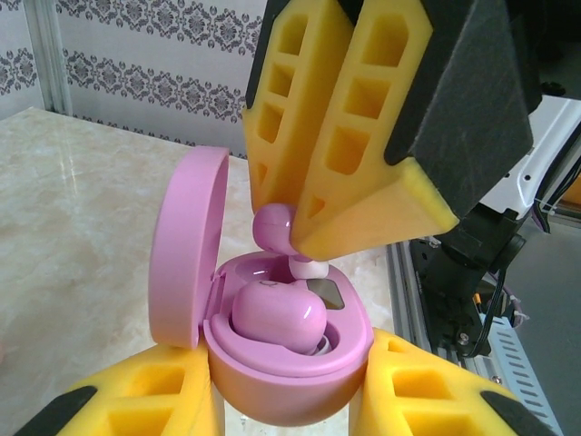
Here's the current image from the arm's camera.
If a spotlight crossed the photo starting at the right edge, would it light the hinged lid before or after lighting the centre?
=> after
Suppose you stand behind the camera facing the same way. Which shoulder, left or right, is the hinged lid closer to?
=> left
